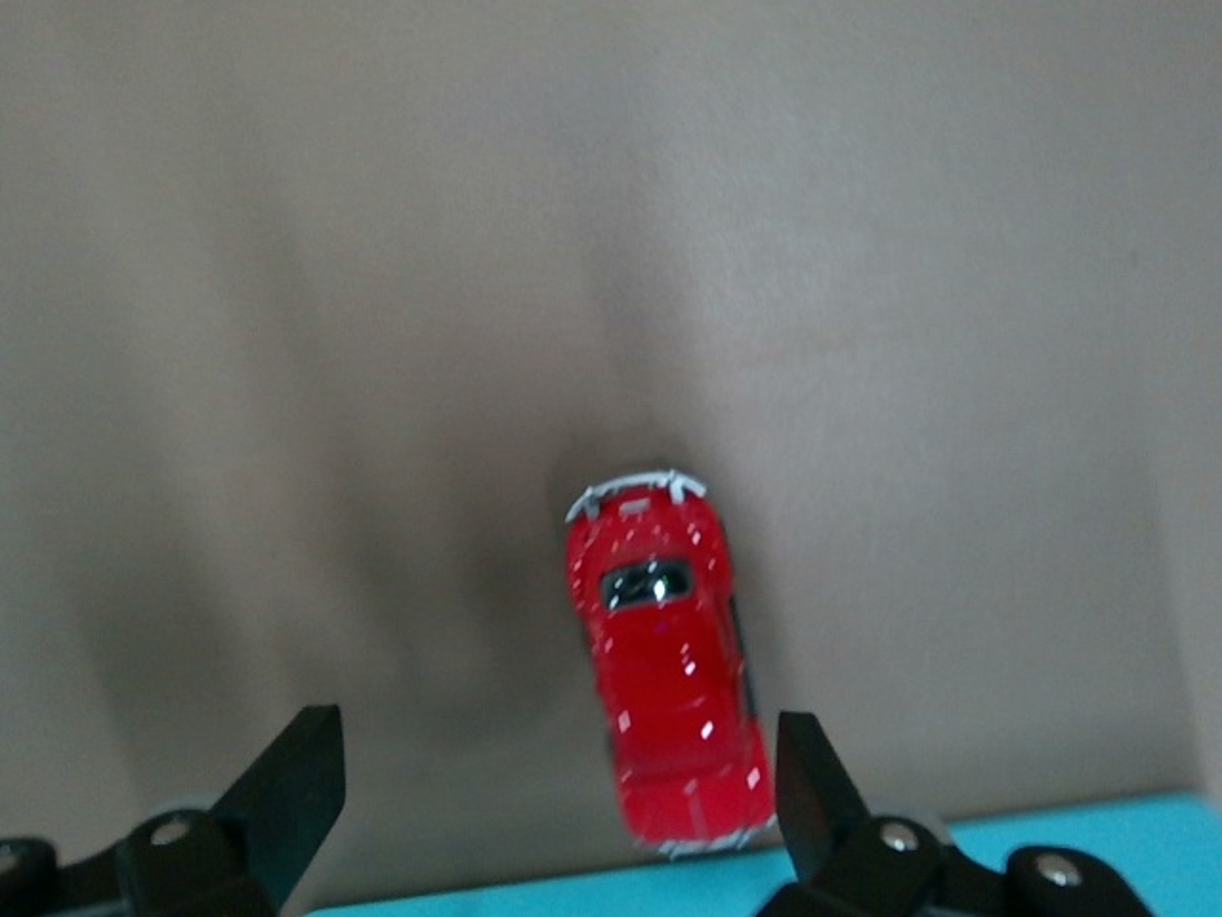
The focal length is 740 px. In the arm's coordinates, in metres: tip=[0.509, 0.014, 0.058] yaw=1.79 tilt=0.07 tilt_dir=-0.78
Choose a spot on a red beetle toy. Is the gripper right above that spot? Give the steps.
Red beetle toy: at (665, 681)
Where the gripper would land: (583, 660)
Gap right in the picture ~ 0.022 m
Gap up in the picture ~ -0.002 m
Picture right, in the arm's axes = (cos(yaw), sin(yaw)) = (cos(1.79), sin(1.79)) = (-0.217, 0.976)
Picture up, in the arm's axes = (-sin(yaw), cos(yaw)) = (-0.976, -0.217)
Move = gap right * picture right + gap up * picture up = 0.022 * (-0.217, 0.976) + (-0.002) * (-0.976, -0.217) = (-0.003, 0.022) m
Target = tip + move = (0.509, 0.014) + (-0.003, 0.022) = (0.506, 0.036) m
Distance to move = sqrt((-0.003)**2 + 0.022**2) = 0.022 m
Lined up (within 0.02 m)? 0.022 >= 0.02, so no
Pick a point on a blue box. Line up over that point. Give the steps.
Blue box: at (697, 889)
Where the gripper would land: (583, 660)
Gap right in the picture ~ 0.033 m
Gap up in the picture ~ -0.082 m
Picture right, in the arm's axes = (cos(yaw), sin(yaw)) = (cos(1.79), sin(1.79)) = (-0.217, 0.976)
Picture up, in the arm's axes = (-sin(yaw), cos(yaw)) = (-0.976, -0.217)
Move = gap right * picture right + gap up * picture up = 0.033 * (-0.217, 0.976) + (-0.082) * (-0.976, -0.217) = (0.073, 0.050) m
Target = tip + move = (0.509, 0.014) + (0.073, 0.050) = (0.582, 0.064) m
Distance to move = sqrt(0.073**2 + 0.050**2) = 0.088 m
Lined up before the move (within 0.02 m)? 0.088 >= 0.02, so no
